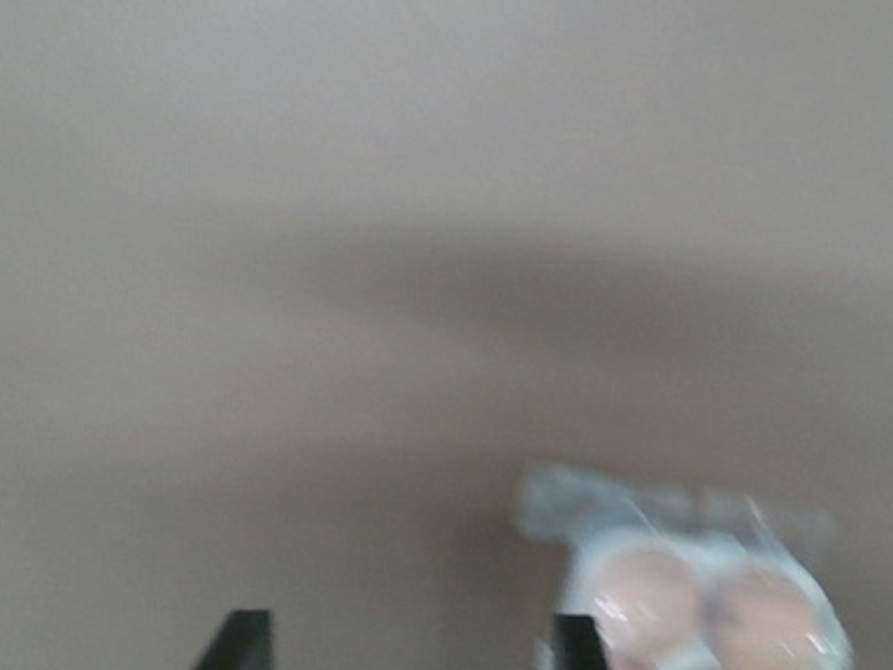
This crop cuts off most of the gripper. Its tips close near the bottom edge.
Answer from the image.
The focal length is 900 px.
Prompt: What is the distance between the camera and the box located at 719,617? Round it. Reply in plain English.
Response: The camera is 34 centimetres from the box located at 719,617.

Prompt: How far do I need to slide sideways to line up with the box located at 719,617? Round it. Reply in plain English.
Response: Just about 11 centimetres to the right.

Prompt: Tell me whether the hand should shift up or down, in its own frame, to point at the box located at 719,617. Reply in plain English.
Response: In gripper coordinates, the vertical direction toward the box located at 719,617 is down.

